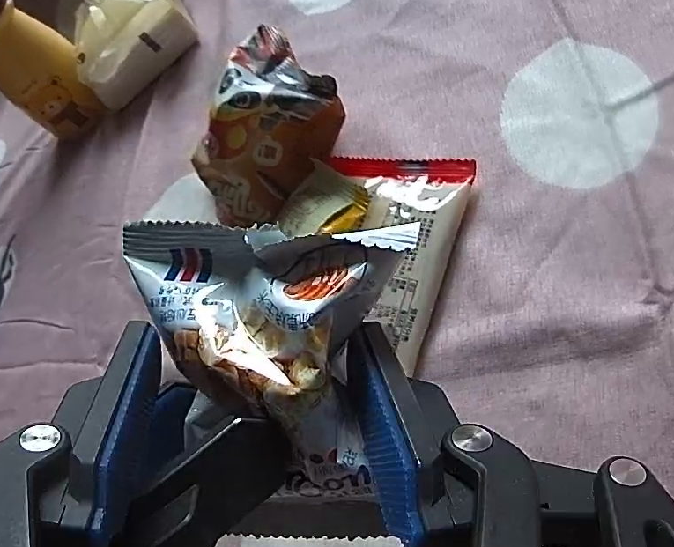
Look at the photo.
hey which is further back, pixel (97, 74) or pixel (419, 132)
Pixel (97, 74).

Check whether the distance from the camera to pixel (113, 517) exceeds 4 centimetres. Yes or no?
Yes.

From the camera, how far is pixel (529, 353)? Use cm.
17 centimetres.

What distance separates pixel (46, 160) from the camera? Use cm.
39 centimetres.

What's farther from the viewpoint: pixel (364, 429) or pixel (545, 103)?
Pixel (545, 103).

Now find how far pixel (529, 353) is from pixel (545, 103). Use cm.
10 centimetres.

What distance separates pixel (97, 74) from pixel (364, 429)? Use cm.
34 centimetres.

